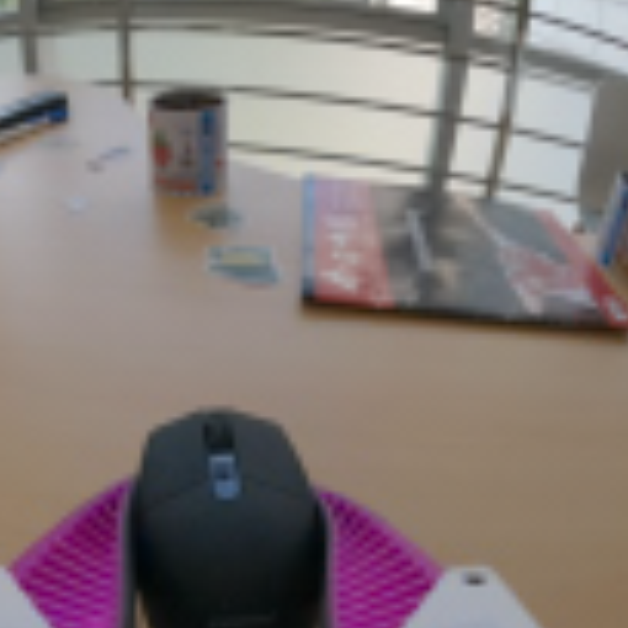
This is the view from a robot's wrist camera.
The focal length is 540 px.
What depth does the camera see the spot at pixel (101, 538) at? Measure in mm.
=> 112
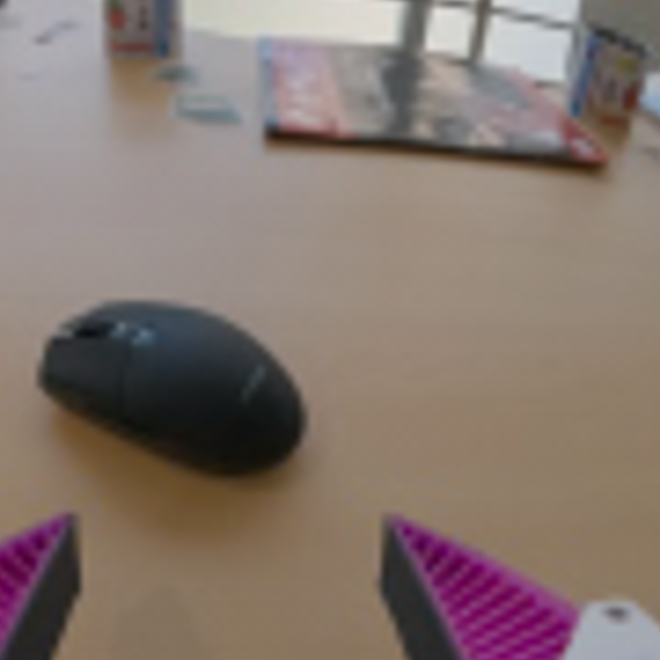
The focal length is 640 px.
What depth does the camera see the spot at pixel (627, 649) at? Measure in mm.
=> 94
